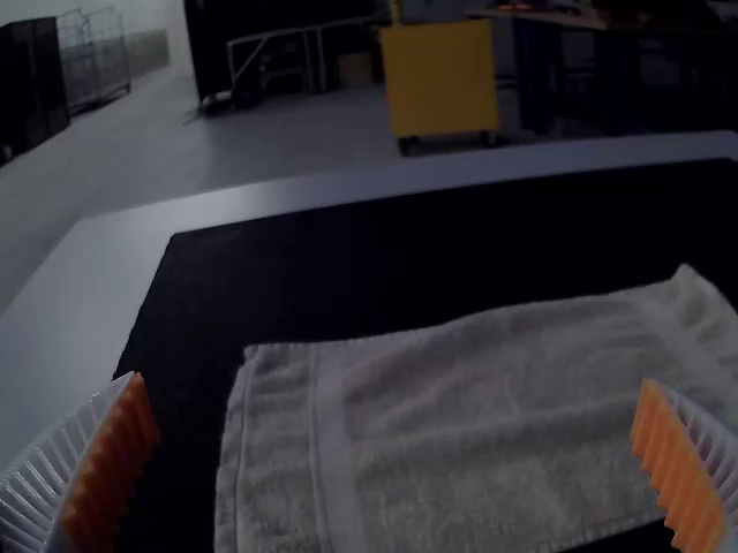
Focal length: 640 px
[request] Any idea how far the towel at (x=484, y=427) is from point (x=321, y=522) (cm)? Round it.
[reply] It comes to 13 centimeters.
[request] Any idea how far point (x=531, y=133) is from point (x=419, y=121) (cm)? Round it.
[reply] It comes to 80 centimeters.
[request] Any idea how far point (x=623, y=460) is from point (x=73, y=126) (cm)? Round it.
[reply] It comes to 758 centimeters.
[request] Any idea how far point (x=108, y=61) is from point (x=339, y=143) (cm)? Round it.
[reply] It comes to 421 centimeters.
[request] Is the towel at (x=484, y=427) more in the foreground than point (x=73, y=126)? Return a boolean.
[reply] true
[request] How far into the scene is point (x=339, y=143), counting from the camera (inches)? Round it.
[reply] Depth: 165 inches.
